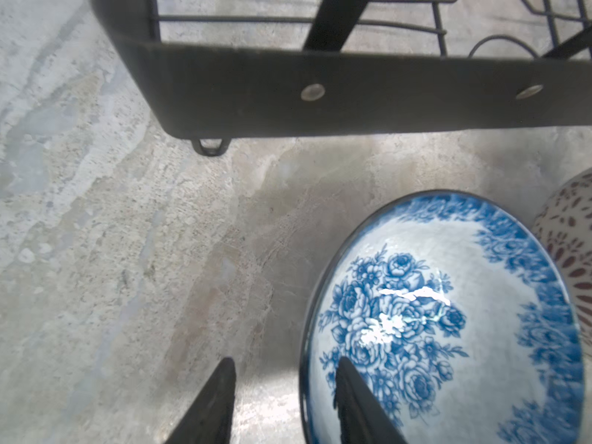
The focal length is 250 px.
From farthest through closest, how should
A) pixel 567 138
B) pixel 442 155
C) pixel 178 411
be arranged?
pixel 567 138, pixel 442 155, pixel 178 411

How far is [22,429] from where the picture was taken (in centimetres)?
9.9

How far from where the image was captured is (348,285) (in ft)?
0.389

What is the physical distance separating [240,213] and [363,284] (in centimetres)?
7.1

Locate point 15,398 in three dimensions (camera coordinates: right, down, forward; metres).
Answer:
(-0.120, 0.070, 0.099)

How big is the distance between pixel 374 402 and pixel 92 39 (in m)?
0.189

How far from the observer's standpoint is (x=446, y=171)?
167 millimetres

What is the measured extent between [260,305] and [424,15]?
204 millimetres

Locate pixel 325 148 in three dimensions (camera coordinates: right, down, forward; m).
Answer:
(0.017, -0.040, 0.147)

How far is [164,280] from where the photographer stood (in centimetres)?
11.8

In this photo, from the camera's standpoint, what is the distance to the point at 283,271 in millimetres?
133

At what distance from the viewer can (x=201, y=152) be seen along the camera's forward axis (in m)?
0.123

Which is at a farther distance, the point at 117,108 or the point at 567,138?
the point at 567,138

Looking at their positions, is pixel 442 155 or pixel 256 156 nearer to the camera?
pixel 256 156

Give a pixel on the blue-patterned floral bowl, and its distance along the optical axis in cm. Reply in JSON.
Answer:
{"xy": [436, 308], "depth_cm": 13.0}

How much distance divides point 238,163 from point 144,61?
0.070m

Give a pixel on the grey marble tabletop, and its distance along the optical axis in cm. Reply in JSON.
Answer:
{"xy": [51, 269], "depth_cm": 10.7}

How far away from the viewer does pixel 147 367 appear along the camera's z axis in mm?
113

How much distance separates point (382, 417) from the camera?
0.065 metres
